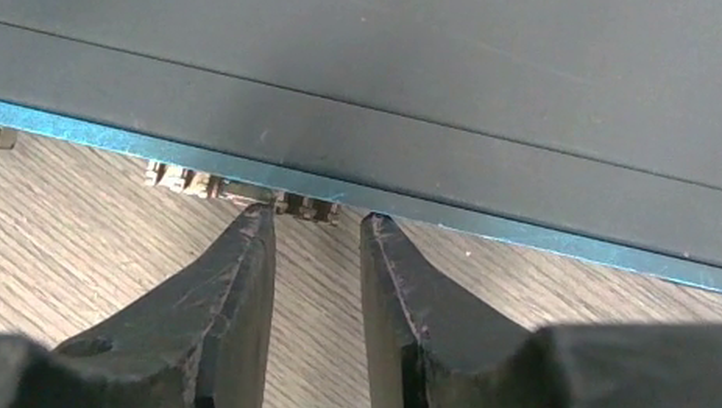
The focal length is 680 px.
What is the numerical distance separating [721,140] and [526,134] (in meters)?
0.041

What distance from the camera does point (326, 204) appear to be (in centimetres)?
14.5

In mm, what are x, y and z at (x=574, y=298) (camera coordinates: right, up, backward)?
(56, -24, -184)

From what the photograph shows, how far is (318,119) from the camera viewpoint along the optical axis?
0.448ft

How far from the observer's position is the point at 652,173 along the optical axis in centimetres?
14.1

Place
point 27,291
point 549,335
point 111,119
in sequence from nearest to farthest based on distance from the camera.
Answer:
point 549,335 → point 111,119 → point 27,291

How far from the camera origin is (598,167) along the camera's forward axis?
140 millimetres

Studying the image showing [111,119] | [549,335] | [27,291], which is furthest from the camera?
[27,291]

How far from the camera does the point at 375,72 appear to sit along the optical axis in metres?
0.137

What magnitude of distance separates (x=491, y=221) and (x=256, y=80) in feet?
0.184

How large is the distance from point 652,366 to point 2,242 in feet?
0.580

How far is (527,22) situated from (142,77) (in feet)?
0.263

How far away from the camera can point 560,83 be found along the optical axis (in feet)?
0.458

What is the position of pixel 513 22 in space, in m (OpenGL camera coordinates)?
(0.032, 0.038, -0.139)

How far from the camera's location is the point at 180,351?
7.4cm

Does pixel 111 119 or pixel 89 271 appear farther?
pixel 89 271

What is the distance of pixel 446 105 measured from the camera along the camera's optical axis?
0.138 metres

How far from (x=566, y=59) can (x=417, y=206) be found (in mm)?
44

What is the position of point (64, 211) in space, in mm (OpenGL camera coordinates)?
(-78, -2, -175)

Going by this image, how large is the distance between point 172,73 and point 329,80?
32 mm

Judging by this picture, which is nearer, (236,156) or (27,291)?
(236,156)

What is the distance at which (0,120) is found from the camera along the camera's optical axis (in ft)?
0.436

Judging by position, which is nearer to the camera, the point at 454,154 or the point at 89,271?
the point at 454,154
